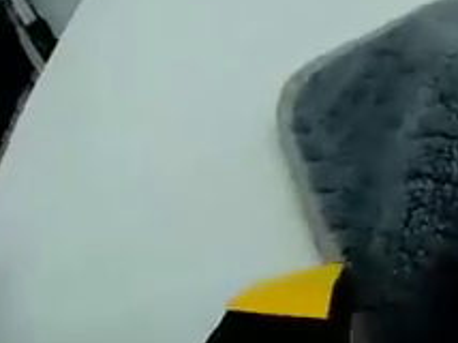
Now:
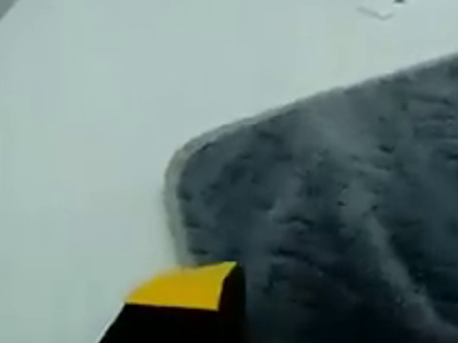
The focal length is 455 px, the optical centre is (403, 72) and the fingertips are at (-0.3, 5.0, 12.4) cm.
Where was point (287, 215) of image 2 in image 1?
[421, 129]
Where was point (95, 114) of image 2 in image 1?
[194, 64]
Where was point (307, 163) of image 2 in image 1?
[434, 69]
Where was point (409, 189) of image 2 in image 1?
out of view
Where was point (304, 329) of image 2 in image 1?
[449, 262]
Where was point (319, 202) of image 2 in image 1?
[455, 111]
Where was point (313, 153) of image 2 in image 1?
[440, 56]
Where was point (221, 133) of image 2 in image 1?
[334, 57]
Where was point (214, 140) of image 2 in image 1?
[327, 65]
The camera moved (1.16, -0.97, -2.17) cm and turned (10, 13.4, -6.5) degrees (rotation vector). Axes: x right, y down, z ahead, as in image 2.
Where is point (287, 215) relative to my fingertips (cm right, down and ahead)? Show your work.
Match in image 1: (421, 129)
Lens distortion: too large to triangulate
Estimated depth ≈ 18.0 cm
Right of the camera ≈ -4.8 cm
Down from the camera ≈ 6.0 cm
From the fingertips = (right, down, depth) - fingertips = (-4.8, 6.0, 18.0) - (-0.3, 5.0, 12.4) = (-4.5, 1.0, 5.6) cm
If I closed now, would that point be between the fingertips? no
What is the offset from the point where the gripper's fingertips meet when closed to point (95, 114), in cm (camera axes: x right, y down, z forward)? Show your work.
Match in image 1: (194, 64)
Lens distortion: too large to triangulate
Estimated depth ≈ 26.5 cm
Right of the camera ≈ -21.6 cm
Down from the camera ≈ 3.0 cm
From the fingertips = (right, down, depth) - fingertips = (-21.6, 3.0, 26.5) - (-0.3, 5.0, 12.4) = (-21.3, -2.0, 14.1) cm
If I closed now, would that point be between the fingertips? no
